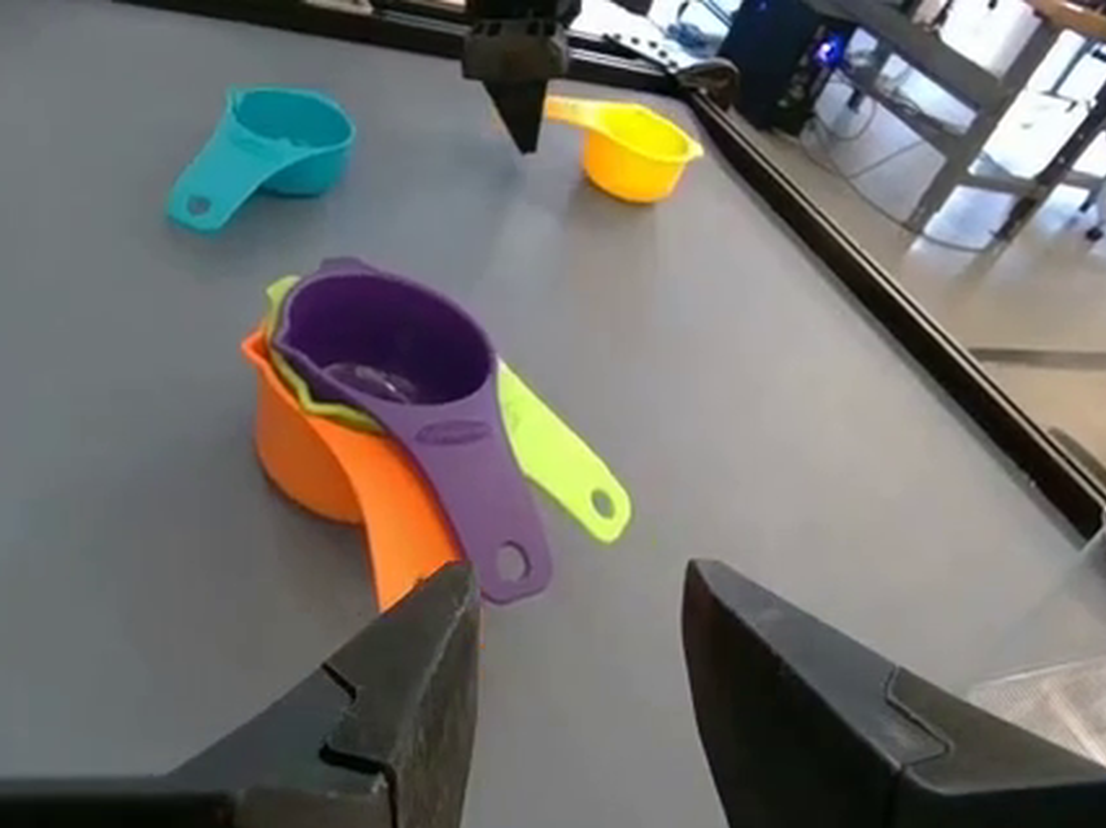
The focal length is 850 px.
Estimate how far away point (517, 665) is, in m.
0.29
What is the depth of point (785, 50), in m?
3.65
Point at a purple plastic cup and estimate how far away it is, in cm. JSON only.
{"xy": [390, 354], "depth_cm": 32.6}
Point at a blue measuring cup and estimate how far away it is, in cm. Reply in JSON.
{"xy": [253, 159], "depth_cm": 40.0}
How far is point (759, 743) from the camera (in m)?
0.08
